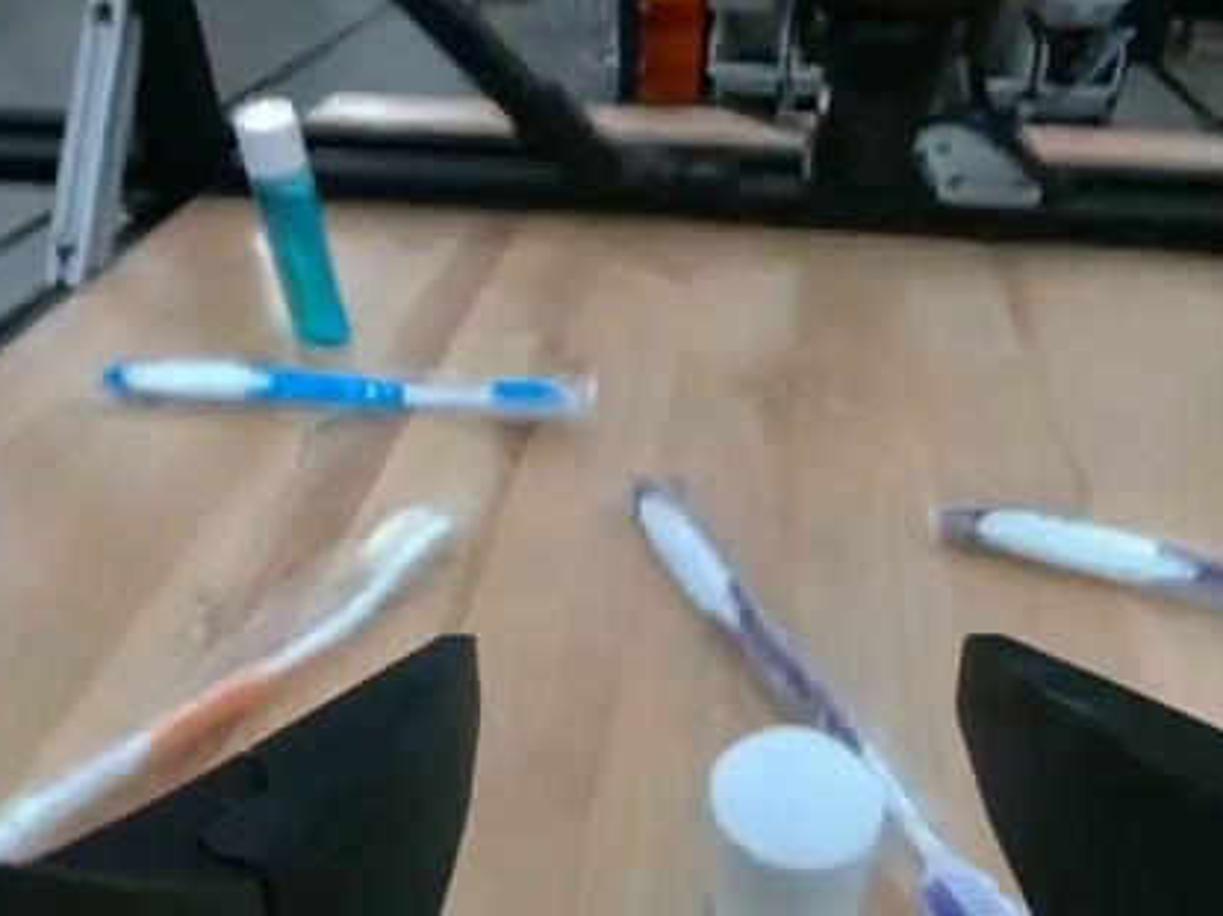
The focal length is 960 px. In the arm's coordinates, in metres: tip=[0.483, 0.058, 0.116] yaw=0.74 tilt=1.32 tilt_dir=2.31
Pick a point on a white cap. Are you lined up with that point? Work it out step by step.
White cap: pixel (794, 796)
Spot straight below the gripper: (707, 809)
Gap right in the picture ≈ 0.011 m
Gap up in the picture ≈ 0.001 m
Picture right, in the arm's axes = (cos(yaw), sin(yaw)) = (cos(0.74), sin(0.74)) = (0.738, 0.674)
Picture up, in the arm's axes = (-sin(yaw), cos(yaw)) = (-0.674, 0.738)
Move = gap right × picture right + gap up × picture up = 0.011 × (0.738, 0.674) + 0.001 × (-0.674, 0.738) = (0.007, 0.008) m
New position = tip + move = (0.483, 0.058) + (0.007, 0.008) = (0.490, 0.066) m
Length of the move = √(0.007² + 0.008²) = 0.011 m
Lined up (within 0.02 m)? 0.011 < 0.02, so yes
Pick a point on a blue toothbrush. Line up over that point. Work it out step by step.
Blue toothbrush: pixel (198, 381)
Spot straight below the gripper: (707, 809)
Gap right in the picture ≈ -0.174 m
Gap up in the picture ≈ 0.240 m
Picture right, in the arm's axes = (cos(yaw), sin(yaw)) = (cos(0.74), sin(0.74)) = (0.738, 0.674)
Picture up, in the arm's axes = (-sin(yaw), cos(yaw)) = (-0.674, 0.738)
Move = gap right × picture right + gap up × picture up = -0.174 × (0.738, 0.674) + 0.240 × (-0.674, 0.738) = (-0.290, 0.060) m
New position = tip + move = (0.483, 0.058) + (-0.290, 0.060) = (0.193, 0.118) m
Length of the move = √((-0.290)² + 0.060²) = 0.296 m
Lined up before the move (within 0.02 m)? 0.296 ≥ 0.02, so no
